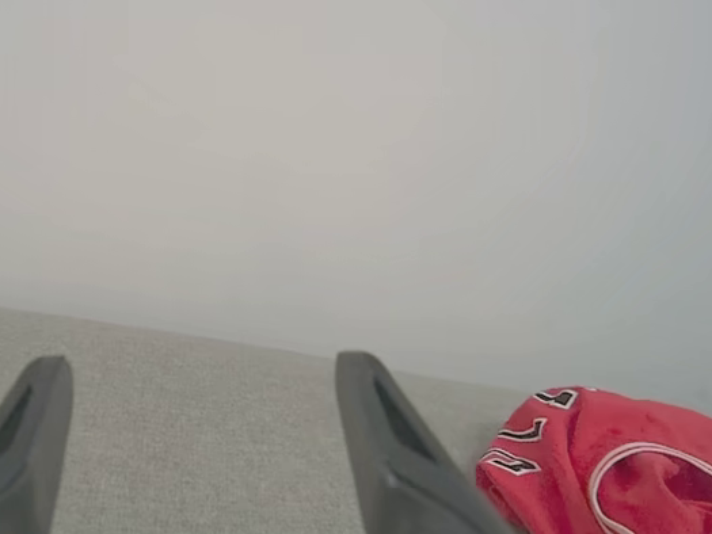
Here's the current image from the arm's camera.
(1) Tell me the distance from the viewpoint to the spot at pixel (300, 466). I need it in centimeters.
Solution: 35.2cm
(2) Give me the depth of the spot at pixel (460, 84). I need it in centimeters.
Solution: 58.7cm
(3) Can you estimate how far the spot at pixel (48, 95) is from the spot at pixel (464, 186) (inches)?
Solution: 14.7in
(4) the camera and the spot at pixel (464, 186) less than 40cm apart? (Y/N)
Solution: N
